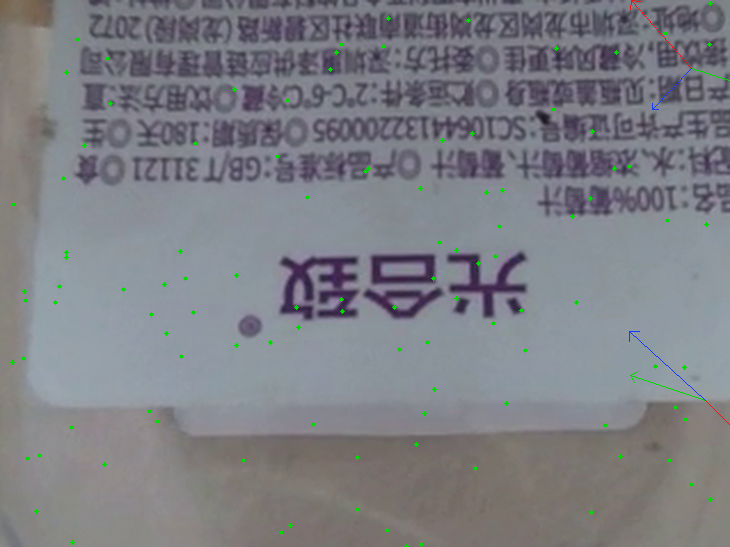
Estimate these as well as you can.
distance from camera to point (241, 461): 6.3 cm
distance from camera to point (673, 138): 6.1 cm
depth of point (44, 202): 6.4 cm
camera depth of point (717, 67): 6.1 cm
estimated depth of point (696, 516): 6.1 cm
